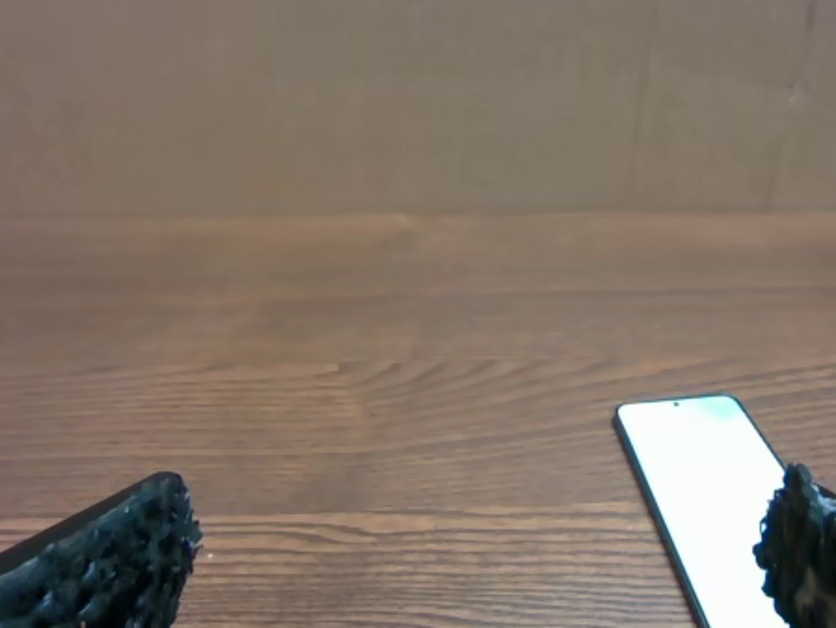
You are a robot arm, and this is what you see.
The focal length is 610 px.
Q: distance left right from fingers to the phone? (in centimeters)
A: right by 11.4
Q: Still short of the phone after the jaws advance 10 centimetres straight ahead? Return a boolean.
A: True
